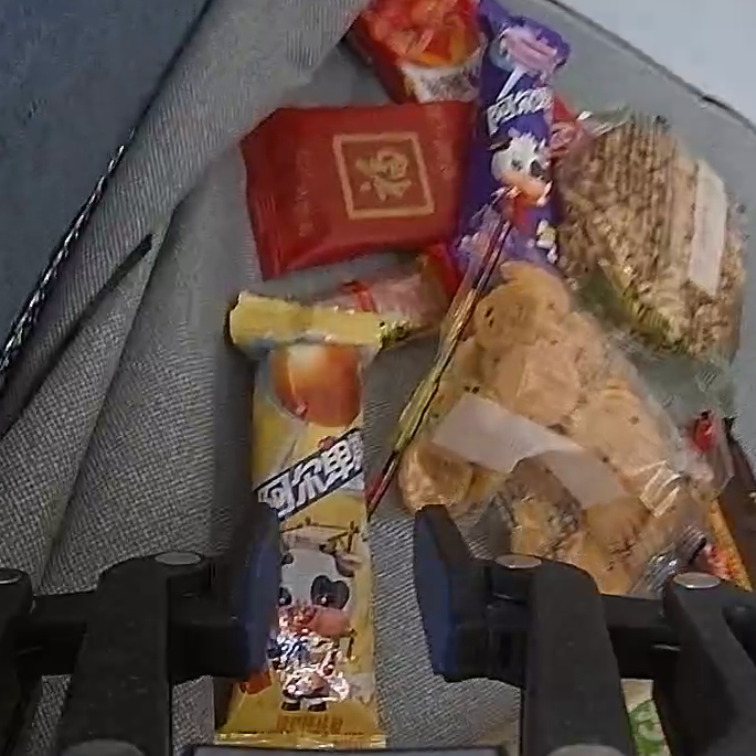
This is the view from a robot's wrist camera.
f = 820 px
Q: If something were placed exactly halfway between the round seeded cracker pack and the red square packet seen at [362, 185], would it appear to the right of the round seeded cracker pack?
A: No.
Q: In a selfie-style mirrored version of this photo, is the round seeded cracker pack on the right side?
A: No.
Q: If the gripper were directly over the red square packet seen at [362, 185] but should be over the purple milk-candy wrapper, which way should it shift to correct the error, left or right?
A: Right.
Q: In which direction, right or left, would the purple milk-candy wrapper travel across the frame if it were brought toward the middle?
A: Left.
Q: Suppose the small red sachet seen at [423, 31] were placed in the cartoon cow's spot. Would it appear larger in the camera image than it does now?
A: Yes.
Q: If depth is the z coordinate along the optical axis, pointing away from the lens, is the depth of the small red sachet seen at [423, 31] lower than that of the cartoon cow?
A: No.
